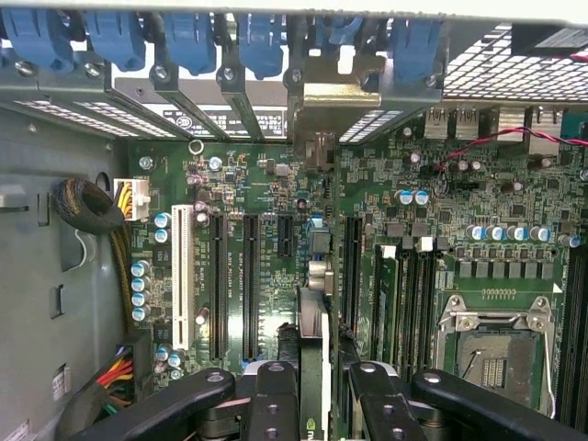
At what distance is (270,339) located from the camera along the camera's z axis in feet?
0.748

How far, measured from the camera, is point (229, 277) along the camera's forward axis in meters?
0.223

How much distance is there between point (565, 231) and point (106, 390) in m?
0.282

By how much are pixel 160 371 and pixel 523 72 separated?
0.241 meters

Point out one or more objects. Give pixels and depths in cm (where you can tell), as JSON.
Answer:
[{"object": "gpu", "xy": [312, 322]}, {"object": "motherboard", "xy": [267, 184], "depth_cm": 22.0}]

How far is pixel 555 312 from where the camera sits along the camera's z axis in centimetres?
23.1

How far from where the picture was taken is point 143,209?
0.210m

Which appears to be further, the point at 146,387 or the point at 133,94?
the point at 146,387

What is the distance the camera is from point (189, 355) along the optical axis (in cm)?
22.7

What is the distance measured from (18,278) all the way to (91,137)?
8.2 cm

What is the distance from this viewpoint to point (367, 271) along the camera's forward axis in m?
0.225

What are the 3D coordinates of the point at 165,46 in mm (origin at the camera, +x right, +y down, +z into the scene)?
(-37, -52, 105)

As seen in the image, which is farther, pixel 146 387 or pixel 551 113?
pixel 146 387

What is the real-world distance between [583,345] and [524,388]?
4.7 cm

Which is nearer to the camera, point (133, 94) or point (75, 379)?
point (133, 94)

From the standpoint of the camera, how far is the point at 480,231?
0.708ft

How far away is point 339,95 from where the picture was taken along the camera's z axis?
111 mm

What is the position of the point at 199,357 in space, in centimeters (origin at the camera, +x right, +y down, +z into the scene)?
(-5.9, 8.4, 22.7)
